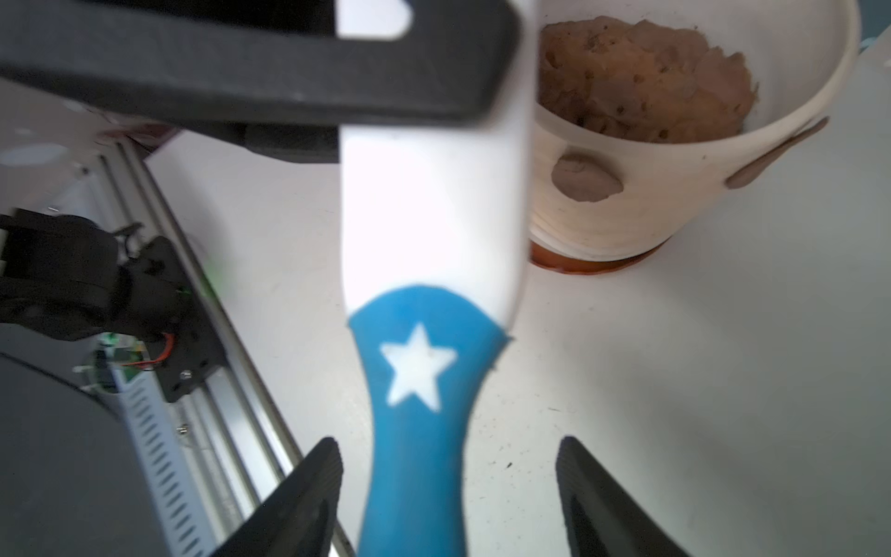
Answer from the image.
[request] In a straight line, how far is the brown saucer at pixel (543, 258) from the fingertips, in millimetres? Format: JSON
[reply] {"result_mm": 233}
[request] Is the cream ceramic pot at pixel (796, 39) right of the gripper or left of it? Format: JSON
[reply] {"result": "right"}
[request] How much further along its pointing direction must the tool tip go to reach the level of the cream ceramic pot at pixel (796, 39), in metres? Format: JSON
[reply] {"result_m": 0.175}
